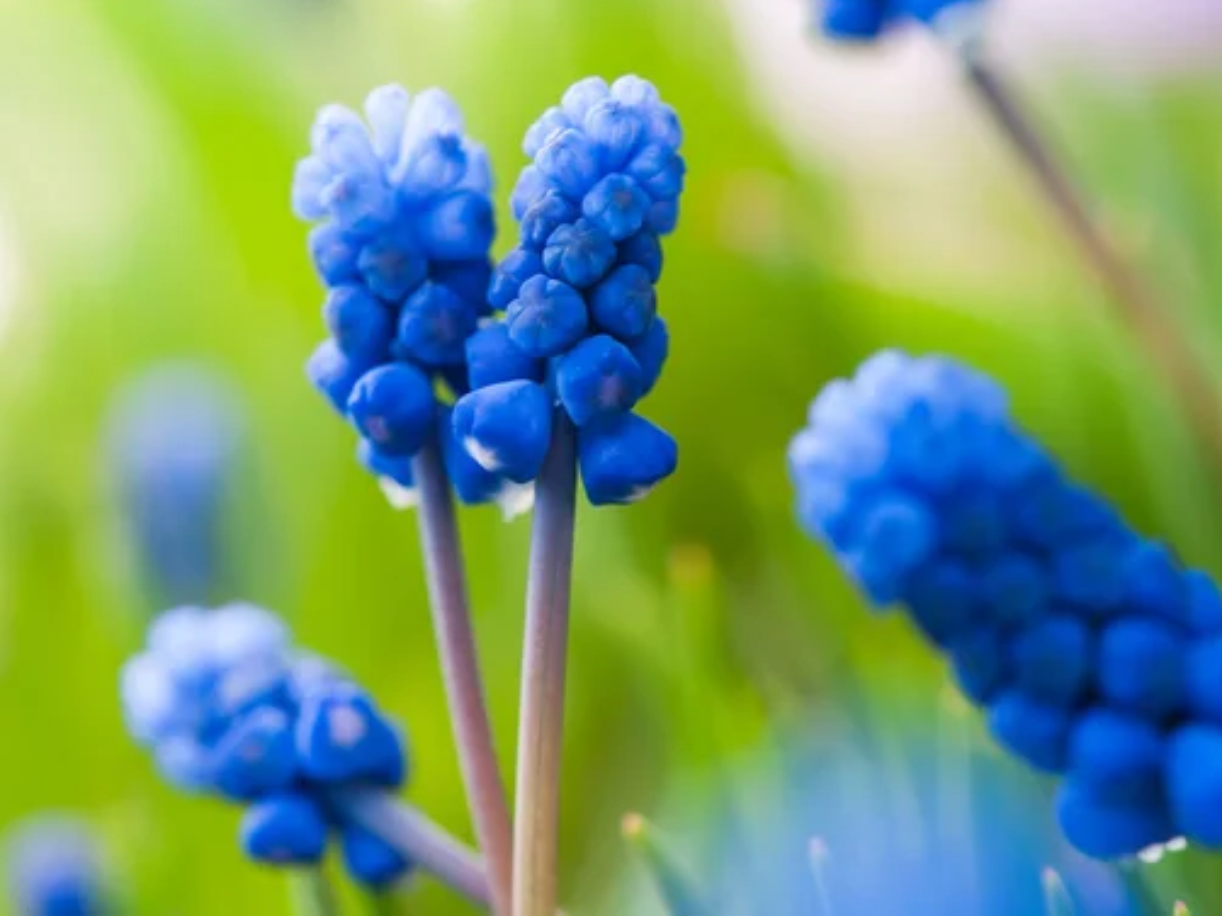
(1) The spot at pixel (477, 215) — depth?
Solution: About 5.5 inches.
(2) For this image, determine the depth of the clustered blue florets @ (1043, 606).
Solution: About 5.3 inches.
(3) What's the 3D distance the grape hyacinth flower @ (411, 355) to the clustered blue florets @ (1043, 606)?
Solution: About 1.4 inches.
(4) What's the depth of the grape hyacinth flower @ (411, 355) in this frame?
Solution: About 5.5 inches.
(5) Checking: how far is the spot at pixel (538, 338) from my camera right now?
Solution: About 5.2 inches.
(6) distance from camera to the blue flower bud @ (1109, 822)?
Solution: About 5.4 inches.
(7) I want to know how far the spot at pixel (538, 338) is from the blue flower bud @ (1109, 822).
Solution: About 1.5 inches.
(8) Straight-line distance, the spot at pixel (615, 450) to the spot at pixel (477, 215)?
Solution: About 0.6 inches.
